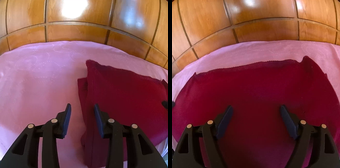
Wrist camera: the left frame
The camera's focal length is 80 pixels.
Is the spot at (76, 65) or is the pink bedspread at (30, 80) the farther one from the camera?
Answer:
The spot at (76, 65).
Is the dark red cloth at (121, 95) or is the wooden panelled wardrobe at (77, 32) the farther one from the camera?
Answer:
The wooden panelled wardrobe.
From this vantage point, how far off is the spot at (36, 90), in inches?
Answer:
6.9 inches.
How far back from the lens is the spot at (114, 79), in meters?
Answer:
0.210 meters.
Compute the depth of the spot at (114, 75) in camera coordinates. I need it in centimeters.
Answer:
21.9 centimeters.
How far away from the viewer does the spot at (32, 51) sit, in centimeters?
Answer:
32.0 centimeters.
